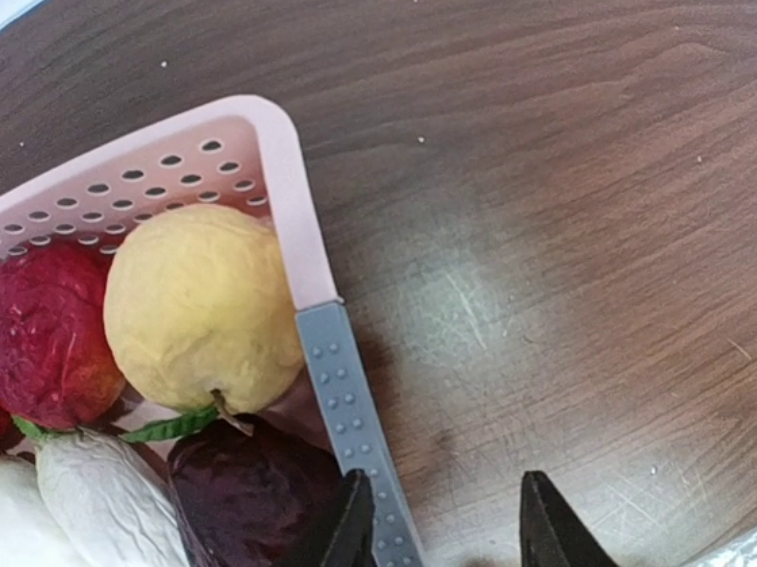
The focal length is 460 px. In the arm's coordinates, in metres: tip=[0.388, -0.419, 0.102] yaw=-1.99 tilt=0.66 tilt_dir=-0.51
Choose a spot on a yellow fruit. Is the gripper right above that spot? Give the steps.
Yellow fruit: pixel (200, 309)
Where the gripper would land: (430, 432)
Error right in the image ≈ -0.067 m
Error up in the image ≈ 0.041 m
Image right, in the arm's axes = (cos(yaw), sin(yaw)) = (cos(-1.99), sin(-1.99)) = (-0.407, -0.913)
Image up, in the arm's axes = (-sin(yaw), cos(yaw)) = (0.913, -0.407)
Move = error right · image right + error up · image up = -0.067 · (-0.407, -0.913) + 0.041 · (0.913, -0.407) = (0.065, 0.044) m
Goal = tip + move = (0.388, -0.419) + (0.065, 0.044) = (0.453, -0.375) m
Distance to move = √(0.065² + 0.044²) = 0.078 m
Lined up (within 0.02 m)? 0.078 ≥ 0.02, so no
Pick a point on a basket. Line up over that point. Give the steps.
Basket: pixel (230, 151)
Where the gripper would land: (430, 432)
Error right in the image ≈ -0.067 m
Error up in the image ≈ 0.092 m
Image right, in the arm's axes = (cos(yaw), sin(yaw)) = (cos(-1.99), sin(-1.99)) = (-0.407, -0.913)
Image up, in the arm's axes = (-sin(yaw), cos(yaw)) = (0.913, -0.407)
Move = error right · image right + error up · image up = -0.067 · (-0.407, -0.913) + 0.092 · (0.913, -0.407) = (0.111, 0.024) m
Goal = tip + move = (0.388, -0.419) + (0.111, 0.024) = (0.499, -0.395) m
Distance to move = √(0.111² + 0.024²) = 0.114 m
Already lined up (within 0.02 m)? 0.114 ≥ 0.02, so no
